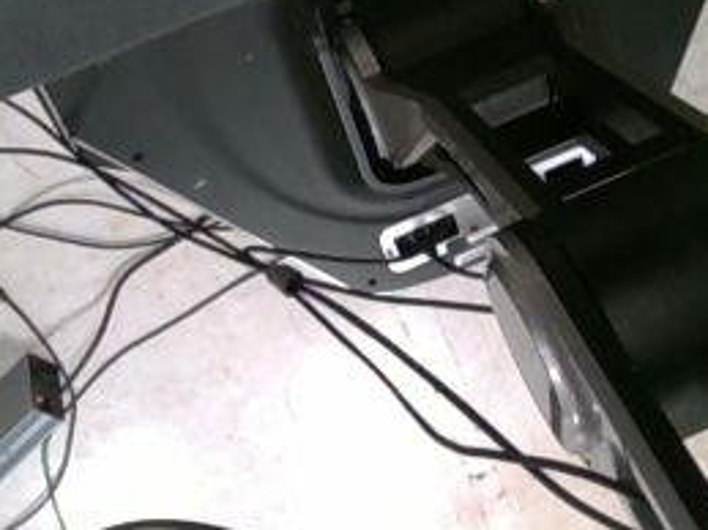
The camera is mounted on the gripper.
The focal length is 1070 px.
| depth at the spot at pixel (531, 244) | 491 mm |
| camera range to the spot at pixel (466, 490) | 1892 mm |
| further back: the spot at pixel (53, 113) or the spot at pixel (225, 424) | The spot at pixel (225, 424) |
